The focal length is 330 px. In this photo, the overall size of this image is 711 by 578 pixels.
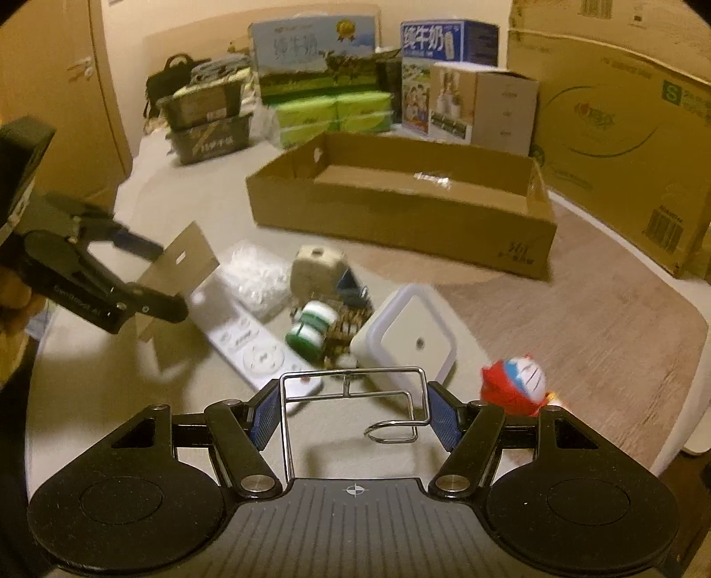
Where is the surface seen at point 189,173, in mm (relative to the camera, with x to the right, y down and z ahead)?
(-343, -280, 591)

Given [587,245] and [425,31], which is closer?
[587,245]

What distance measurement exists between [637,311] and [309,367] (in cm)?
34.0

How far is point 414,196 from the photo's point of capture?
294 millimetres

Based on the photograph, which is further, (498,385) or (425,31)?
(425,31)

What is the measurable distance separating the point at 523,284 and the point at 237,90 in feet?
2.232

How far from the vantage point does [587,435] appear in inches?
2.59

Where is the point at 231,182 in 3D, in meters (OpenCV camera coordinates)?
(-0.212, -0.215, 0.517)

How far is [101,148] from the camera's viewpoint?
125.0 centimetres

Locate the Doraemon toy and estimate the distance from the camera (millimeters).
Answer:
[517,382], 178 millimeters

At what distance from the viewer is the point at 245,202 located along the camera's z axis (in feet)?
1.481

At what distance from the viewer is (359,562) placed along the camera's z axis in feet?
0.128

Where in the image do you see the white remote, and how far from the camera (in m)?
[249,342], 0.243 m

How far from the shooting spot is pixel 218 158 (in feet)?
2.105

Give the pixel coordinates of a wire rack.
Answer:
[346, 392]

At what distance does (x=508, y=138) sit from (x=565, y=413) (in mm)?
511

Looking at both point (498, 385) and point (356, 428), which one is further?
point (356, 428)

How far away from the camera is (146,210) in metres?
0.474

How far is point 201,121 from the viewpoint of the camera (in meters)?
0.585

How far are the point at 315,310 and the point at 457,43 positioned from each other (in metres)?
0.568
